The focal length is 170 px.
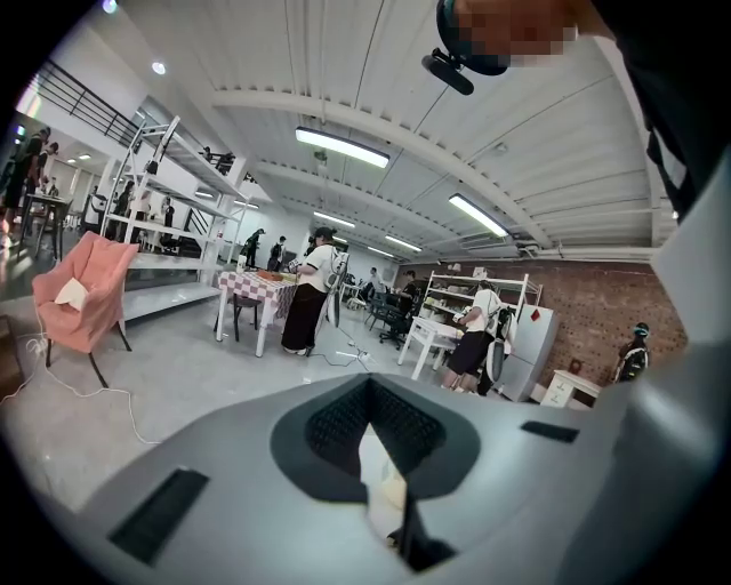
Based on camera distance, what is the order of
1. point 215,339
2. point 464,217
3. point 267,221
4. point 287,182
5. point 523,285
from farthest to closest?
point 267,221 → point 287,182 → point 464,217 → point 523,285 → point 215,339

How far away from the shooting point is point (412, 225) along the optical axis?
4.074 meters

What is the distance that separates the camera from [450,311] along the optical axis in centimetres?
357.1

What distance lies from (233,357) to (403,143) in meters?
2.748

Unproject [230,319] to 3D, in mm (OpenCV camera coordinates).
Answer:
(-1827, 377, 1947)

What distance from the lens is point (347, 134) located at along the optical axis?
1.741m

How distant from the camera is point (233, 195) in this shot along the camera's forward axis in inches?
87.10

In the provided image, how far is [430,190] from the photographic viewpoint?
8.134 feet

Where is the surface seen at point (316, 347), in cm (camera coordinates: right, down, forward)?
(-64.7, 74.1, 214.6)

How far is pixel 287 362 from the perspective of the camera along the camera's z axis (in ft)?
5.266

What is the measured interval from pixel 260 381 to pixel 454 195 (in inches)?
114.58

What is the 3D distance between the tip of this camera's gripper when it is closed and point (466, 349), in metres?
1.853

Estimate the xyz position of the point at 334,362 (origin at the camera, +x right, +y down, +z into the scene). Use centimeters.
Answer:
(-38.3, 84.8, 193.7)

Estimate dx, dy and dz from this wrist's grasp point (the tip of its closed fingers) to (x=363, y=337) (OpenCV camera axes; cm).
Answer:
(-5.8, 80.5, 301.3)

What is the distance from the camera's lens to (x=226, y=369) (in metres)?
1.140

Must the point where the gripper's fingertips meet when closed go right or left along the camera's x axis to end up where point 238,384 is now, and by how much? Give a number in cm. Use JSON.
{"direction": "left", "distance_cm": 100.2}

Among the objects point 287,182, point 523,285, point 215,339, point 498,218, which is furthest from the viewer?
point 287,182

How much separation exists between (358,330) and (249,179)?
16.954 feet

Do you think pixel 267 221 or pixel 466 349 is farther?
pixel 267 221

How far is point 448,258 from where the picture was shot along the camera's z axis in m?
4.527

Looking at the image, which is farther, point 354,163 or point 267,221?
point 267,221

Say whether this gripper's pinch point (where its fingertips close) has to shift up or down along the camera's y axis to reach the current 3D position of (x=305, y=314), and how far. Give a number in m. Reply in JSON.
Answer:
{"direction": "down", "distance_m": 0.199}

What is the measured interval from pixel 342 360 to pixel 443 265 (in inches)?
151.87

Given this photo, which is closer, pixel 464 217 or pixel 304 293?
pixel 304 293

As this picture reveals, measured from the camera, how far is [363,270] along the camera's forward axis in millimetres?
4822

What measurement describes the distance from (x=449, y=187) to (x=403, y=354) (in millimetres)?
2608

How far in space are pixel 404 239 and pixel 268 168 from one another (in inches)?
143.51
